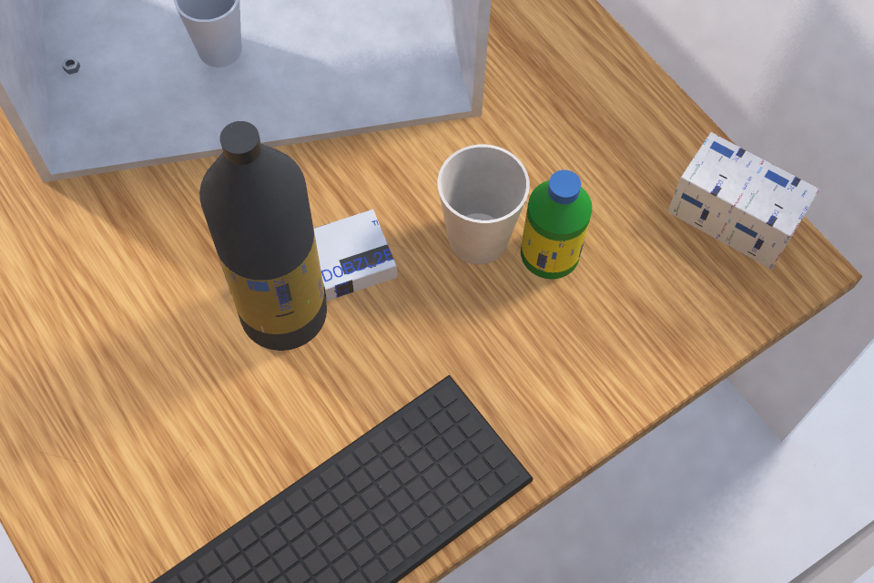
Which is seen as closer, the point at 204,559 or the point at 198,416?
the point at 204,559

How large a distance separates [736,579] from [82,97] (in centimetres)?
129.7

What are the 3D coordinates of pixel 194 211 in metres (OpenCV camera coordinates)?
(-0.256, -0.084, 1.200)

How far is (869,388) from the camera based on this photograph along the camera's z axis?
204.5cm

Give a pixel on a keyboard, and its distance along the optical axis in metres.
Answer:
(371, 502), 1.047 metres

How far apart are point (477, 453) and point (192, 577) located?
28.2 cm

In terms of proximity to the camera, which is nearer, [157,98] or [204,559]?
[204,559]

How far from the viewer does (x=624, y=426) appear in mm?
1100

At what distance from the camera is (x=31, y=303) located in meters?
1.150

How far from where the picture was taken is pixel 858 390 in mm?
2044

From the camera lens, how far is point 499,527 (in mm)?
1055

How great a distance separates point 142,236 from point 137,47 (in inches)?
9.35

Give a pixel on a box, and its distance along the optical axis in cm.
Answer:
(353,255), 114.8 cm

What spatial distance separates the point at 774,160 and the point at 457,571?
84.0cm

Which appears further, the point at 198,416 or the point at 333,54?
the point at 333,54

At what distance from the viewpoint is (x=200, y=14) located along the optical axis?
4.110 feet

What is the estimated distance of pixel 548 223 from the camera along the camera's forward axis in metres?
1.082

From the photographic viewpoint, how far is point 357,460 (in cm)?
106.7

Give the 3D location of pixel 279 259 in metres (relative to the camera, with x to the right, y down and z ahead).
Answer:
(-0.133, -0.027, 0.966)
